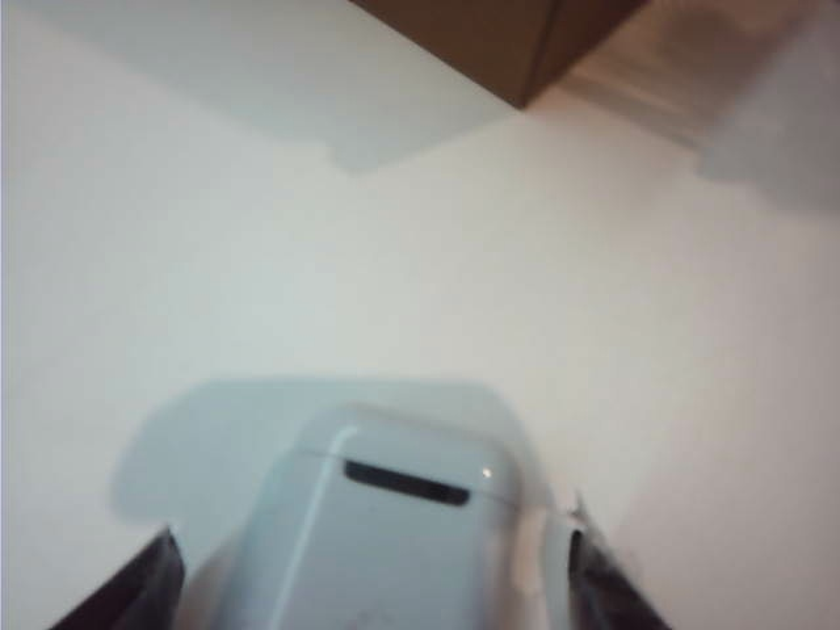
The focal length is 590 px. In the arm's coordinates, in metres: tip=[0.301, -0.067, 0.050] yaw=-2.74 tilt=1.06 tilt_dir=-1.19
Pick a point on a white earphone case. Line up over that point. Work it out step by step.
White earphone case: at (374, 538)
Going straight down, the gripper lands at: (374, 563)
Gap right in the image ≈ 0.000 m
Gap up in the image ≈ 0.004 m
Image right, in the arm's axes = (cos(yaw), sin(yaw)) = (cos(-2.74), sin(-2.74)) = (-0.920, -0.391)
Image up, in the arm's axes = (-sin(yaw), cos(yaw)) = (0.391, -0.920)
Move = gap right × image right + gap up × image up = 0.000 × (-0.920, -0.391) + 0.004 × (0.391, -0.920) = (0.002, -0.004) m
Goal = tip + move = (0.301, -0.067) + (0.002, -0.004) = (0.303, -0.071) m
Distance to move = √(0.002² + (-0.004)²) = 0.004 m
Lined up before moving (within 0.02 m)? 0.004 < 0.02, so yes
